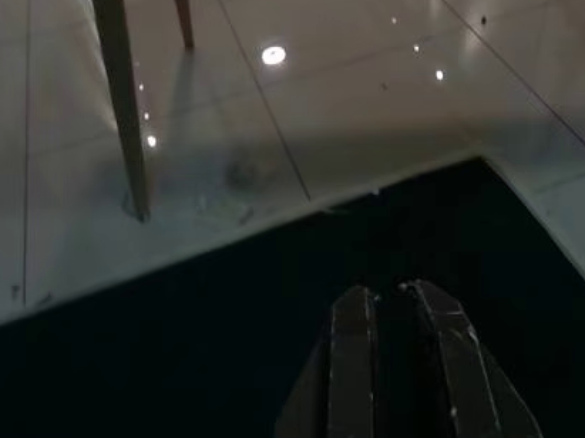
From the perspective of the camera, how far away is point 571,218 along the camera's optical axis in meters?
0.959

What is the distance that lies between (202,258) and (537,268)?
561 mm

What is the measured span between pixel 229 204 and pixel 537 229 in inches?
21.87

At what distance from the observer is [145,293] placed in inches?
38.92

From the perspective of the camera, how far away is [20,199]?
3.946 feet

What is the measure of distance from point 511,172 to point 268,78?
0.599 m

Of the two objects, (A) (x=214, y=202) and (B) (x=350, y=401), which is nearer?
(B) (x=350, y=401)

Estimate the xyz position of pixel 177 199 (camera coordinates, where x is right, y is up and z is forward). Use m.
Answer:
(-0.216, 0.036, 1.133)

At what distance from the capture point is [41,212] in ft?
3.841

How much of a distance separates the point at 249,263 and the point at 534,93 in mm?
701

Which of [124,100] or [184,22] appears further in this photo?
[184,22]

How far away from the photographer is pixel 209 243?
1045 millimetres

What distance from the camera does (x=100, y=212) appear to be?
3.748 feet

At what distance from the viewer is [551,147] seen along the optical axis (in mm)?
1073

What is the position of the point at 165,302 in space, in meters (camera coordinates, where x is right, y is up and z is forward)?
(-0.204, -0.136, 0.970)

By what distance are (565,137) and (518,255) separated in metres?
0.314

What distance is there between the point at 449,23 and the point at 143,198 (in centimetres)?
84.4

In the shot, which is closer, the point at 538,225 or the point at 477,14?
the point at 538,225

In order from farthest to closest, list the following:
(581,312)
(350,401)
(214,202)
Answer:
(214,202) > (581,312) > (350,401)

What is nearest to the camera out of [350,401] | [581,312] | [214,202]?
[350,401]

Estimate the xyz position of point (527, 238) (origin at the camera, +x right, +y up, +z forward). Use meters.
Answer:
(0.397, -0.032, 0.946)

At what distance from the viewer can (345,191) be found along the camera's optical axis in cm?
107.5

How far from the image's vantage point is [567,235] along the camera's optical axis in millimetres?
938
